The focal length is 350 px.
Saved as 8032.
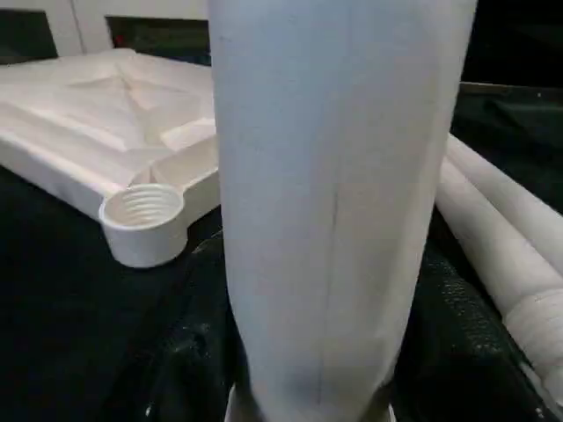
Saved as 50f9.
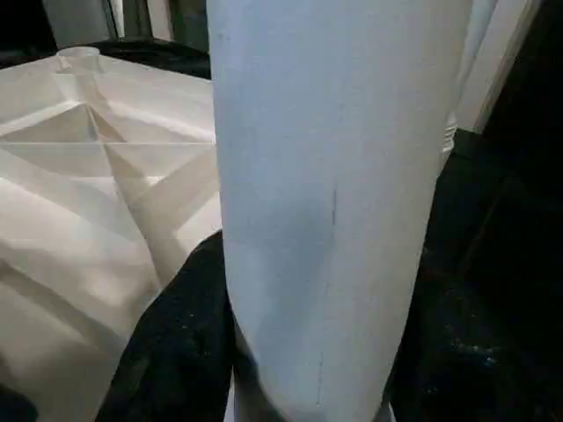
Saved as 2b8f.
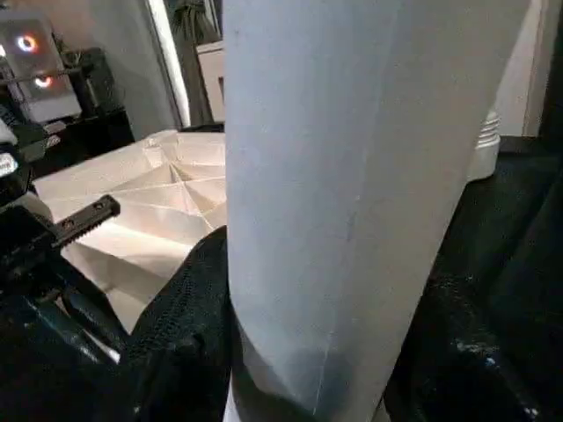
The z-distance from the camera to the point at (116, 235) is forty-two centimetres.
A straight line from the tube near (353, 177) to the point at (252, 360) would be five centimetres long.
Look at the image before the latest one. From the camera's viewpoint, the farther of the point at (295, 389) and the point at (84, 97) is the point at (84, 97).
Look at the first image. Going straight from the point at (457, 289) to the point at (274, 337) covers four centimetres.
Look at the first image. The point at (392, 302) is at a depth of six centimetres.
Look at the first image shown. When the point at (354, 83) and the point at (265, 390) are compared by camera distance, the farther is the point at (265, 390).
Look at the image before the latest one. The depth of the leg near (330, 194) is five centimetres.
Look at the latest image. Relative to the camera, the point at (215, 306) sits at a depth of seven centimetres.
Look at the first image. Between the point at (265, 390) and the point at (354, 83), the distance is six centimetres.
